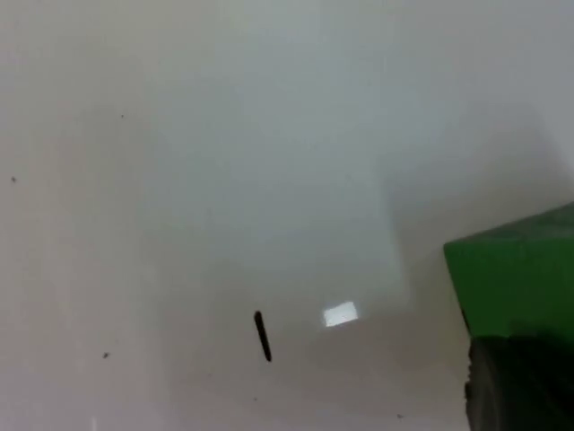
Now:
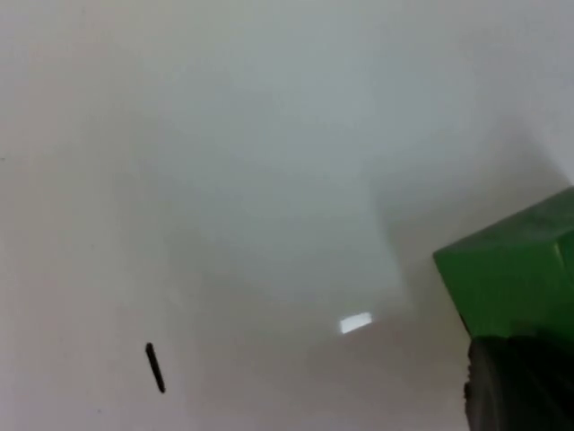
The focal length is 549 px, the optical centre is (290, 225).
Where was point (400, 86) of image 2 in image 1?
[498, 78]
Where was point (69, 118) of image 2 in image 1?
[179, 84]
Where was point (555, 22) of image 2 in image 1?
out of view
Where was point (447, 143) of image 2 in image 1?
[539, 138]
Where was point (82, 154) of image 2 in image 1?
[190, 121]
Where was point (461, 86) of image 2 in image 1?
[555, 84]
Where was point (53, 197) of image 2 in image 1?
[160, 163]
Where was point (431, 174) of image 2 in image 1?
[523, 168]
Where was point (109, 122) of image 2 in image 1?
[218, 91]
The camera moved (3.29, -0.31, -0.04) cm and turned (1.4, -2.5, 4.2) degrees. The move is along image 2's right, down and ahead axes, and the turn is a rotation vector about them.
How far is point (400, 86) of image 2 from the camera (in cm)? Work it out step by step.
Same point in image 1: (498, 78)
Lens distortion: small
Corrected for the turn = (498, 78) rotated by (-1.4, 2.5, -4.2) degrees = (513, 74)
Shift in x = 513 - 400 = 113 px
Pixels from centre = 513 - 290 = 223 px
Depth = (focal length * move right - pixels from centre * move ahead) / shift = (549 * 3.29 - 223 * (-0.04)) / 113 = (1806.21 - (-8.92)) / 113 = 1815.13 / 113 = 16.1 cm
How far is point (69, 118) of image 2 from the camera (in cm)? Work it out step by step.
Same point in image 1: (179, 84)
Lens distortion: small
Corrected for the turn = (179, 84) rotated by (-1.4, 2.5, -4.2) degrees = (195, 107)
Shift in x = 195 - 69 = 126 px
Pixels from centre = 195 - 290 = -95 px
Depth = (focal length * move right - pixels from centre * move ahead) / shift = (549 * 3.29 - (-95) * (-0.04)) / 126 = (1806.21 - 3.8) / 126 = 1802.41 / 126 = 14.3 cm
